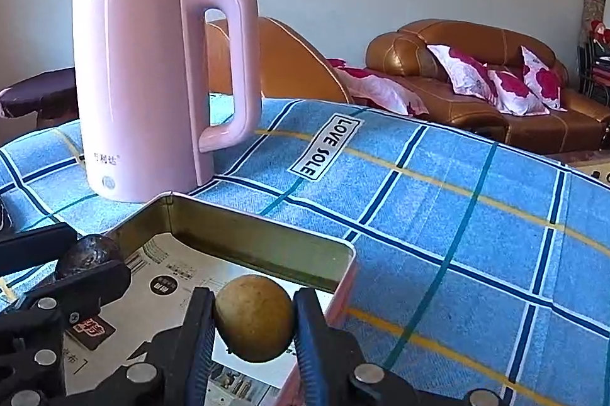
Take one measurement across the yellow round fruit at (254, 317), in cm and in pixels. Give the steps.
Physical size ~ 2.6 cm
Opposite edges: (254, 274), (254, 362)
Apparent size = 362 - 274 = 88 px
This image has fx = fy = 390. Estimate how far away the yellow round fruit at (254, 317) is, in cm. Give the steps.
Depth = focal length * physical size / apparent size = 390 * 2.6 / 88 = 11.5 cm
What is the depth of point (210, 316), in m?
0.106
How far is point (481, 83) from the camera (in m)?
1.819
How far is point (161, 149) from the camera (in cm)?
34.5
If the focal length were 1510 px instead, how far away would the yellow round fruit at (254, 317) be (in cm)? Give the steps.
Depth = focal length * physical size / apparent size = 1510 * 2.6 / 88 = 44.6 cm
